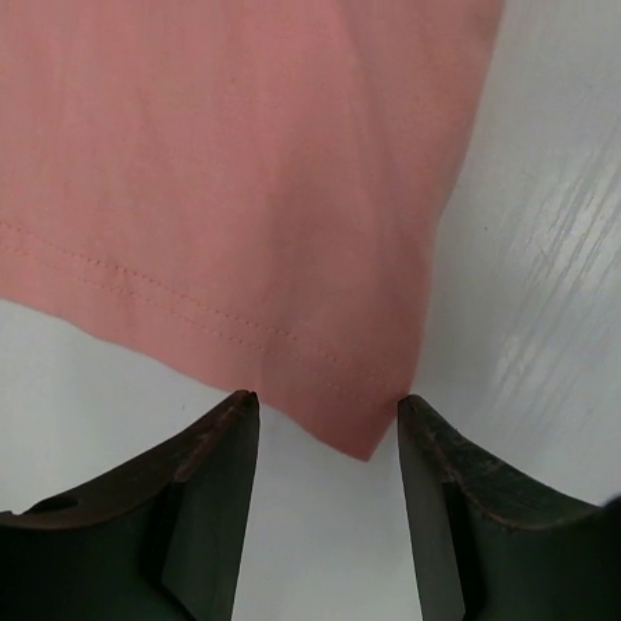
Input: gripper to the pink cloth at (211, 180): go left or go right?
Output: Should be left.
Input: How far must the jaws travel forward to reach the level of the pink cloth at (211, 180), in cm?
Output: Approximately 4.0 cm.
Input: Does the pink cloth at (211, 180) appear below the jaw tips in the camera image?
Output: No.
